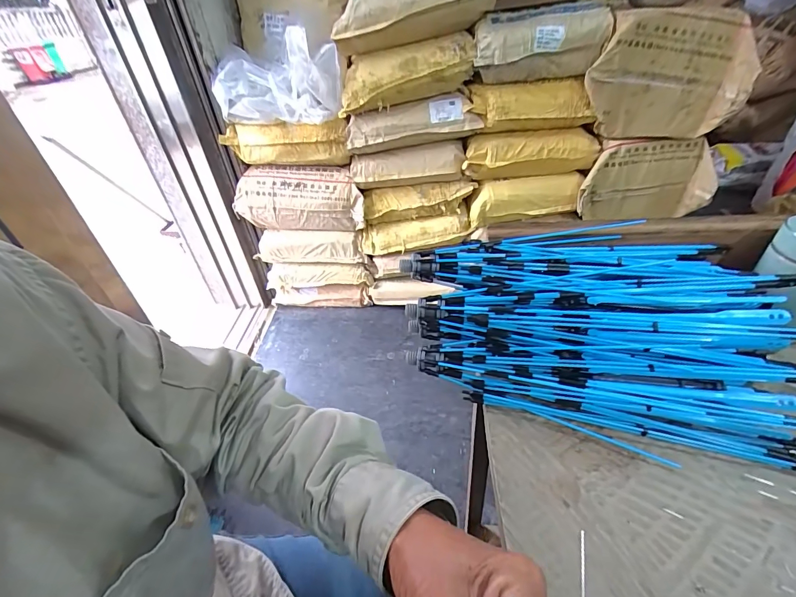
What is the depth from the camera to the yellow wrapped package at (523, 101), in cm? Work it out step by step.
Opposite edges: (471, 110), (589, 102)
Physical size parallel to the image plane ≈ 38.5 cm
Size in the image = sqrt((589 - 471)^2 + (110 - 102)^2) = 118 px
Focal length ≈ 380 px
Distance from the camera = focal length * physical size / size in the image = 380 * 38.5 / 118 = 124.0 cm
